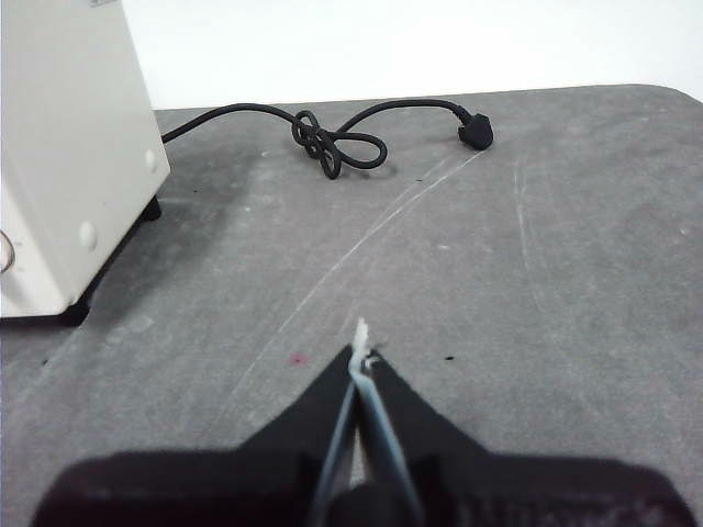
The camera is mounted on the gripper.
The breadth of the plug is about 0.03 m.
From the lens, the plug is about 0.52 m away.
